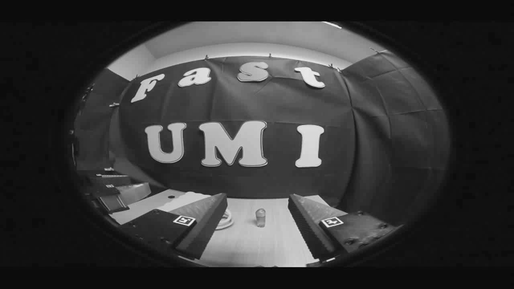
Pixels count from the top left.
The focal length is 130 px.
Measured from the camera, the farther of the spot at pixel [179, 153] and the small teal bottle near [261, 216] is the spot at pixel [179, 153].
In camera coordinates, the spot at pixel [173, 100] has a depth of 627 millimetres.
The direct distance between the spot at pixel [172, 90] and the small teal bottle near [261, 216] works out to 954 millimetres.
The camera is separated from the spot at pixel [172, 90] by 616 millimetres.
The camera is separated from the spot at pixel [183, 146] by 660 millimetres.
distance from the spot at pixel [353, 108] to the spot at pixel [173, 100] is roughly 1255 millimetres
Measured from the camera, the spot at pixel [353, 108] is 716 millimetres away.
